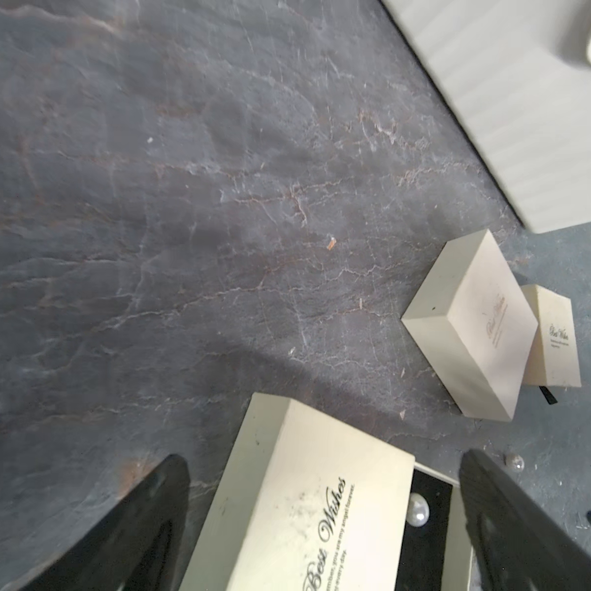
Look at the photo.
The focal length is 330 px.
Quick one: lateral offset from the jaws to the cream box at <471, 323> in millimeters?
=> 96 to the right
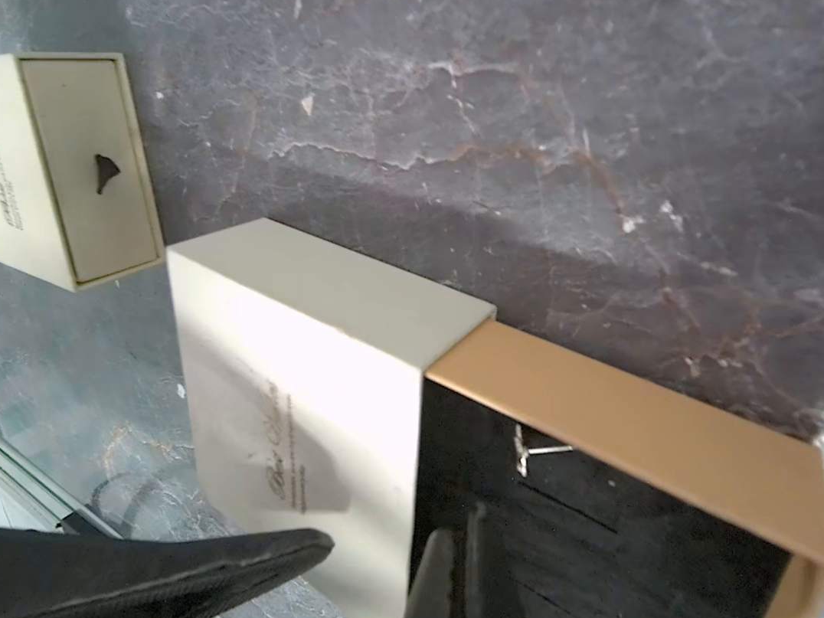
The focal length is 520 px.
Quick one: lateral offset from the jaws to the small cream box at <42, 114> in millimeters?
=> 143 to the left
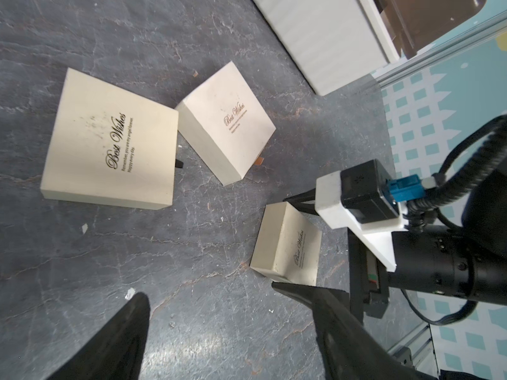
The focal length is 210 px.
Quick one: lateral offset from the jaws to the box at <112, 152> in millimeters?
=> 81 to the left
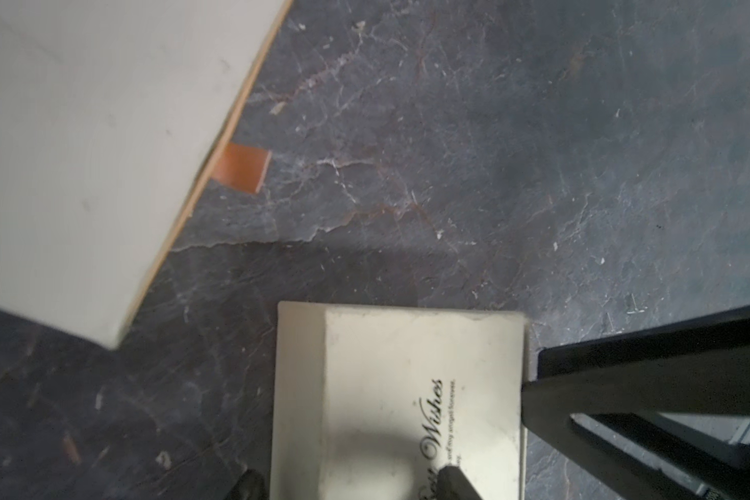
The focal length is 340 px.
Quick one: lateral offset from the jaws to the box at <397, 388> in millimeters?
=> 13 to the right
